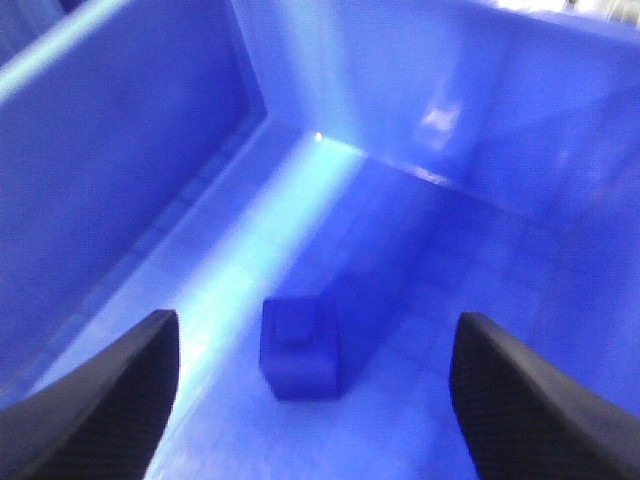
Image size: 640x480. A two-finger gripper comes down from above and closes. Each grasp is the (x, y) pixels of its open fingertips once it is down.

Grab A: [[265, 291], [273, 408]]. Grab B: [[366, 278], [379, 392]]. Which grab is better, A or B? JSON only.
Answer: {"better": "A", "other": "misses"}

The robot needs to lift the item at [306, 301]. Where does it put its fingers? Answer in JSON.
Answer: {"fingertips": [[247, 345], [357, 346]]}

